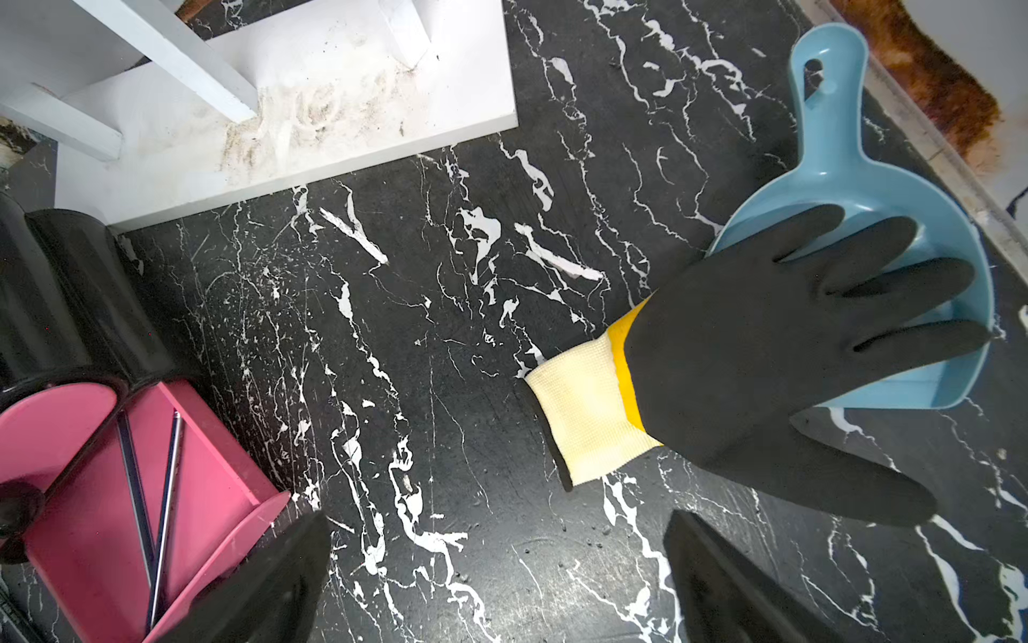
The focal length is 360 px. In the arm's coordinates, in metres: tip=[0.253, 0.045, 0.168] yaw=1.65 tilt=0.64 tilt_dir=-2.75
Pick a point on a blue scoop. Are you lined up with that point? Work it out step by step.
Blue scoop: pixel (876, 191)
Going straight down, the gripper lands at: (550, 441)
Gap right in the image: about 0.187 m
Gap up in the image: about 0.138 m
Image right, in the arm's axes = (cos(yaw), sin(yaw)) = (cos(1.65), sin(1.65)) = (-0.079, 0.997)
Image up, in the arm's axes = (-sin(yaw), cos(yaw)) = (-0.997, -0.079)
Move = gap right * image right + gap up * image up = 0.187 * (-0.079, 0.997) + 0.138 * (-0.997, -0.079) = (-0.152, 0.176) m
New position = tip + move = (0.253, 0.045) + (-0.152, 0.176) = (0.101, 0.221) m
Length of the move = sqrt((-0.152)^2 + 0.176^2) = 0.233 m
Lined up (within 0.02 m)? 0.233 >= 0.02, so no
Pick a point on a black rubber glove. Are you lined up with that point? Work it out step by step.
Black rubber glove: pixel (762, 333)
Going straight down, the gripper lands at: (550, 441)
Gap right in the image: about 0.120 m
Gap up in the image: about 0.062 m
Image right, in the arm's axes = (cos(yaw), sin(yaw)) = (cos(1.65), sin(1.65)) = (-0.079, 0.997)
Image up, in the arm's axes = (-sin(yaw), cos(yaw)) = (-0.997, -0.079)
Move = gap right * image right + gap up * image up = 0.120 * (-0.079, 0.997) + 0.062 * (-0.997, -0.079) = (-0.071, 0.115) m
New position = tip + move = (0.253, 0.045) + (-0.071, 0.115) = (0.182, 0.160) m
Length of the move = sqrt((-0.071)^2 + 0.115^2) = 0.135 m
Lined up (within 0.02 m)? 0.135 >= 0.02, so no
